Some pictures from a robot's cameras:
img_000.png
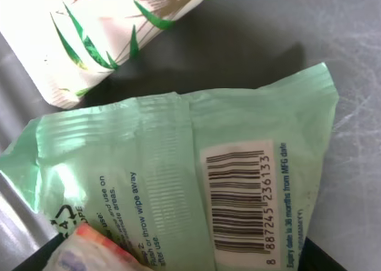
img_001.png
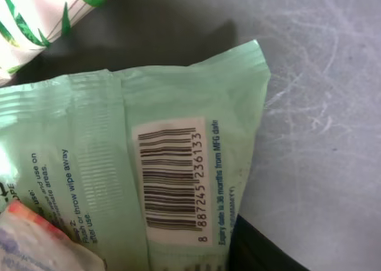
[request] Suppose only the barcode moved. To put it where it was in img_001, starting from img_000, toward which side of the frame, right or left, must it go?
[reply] left
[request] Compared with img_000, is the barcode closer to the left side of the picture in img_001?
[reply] yes
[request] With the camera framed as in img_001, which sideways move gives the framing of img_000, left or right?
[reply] left
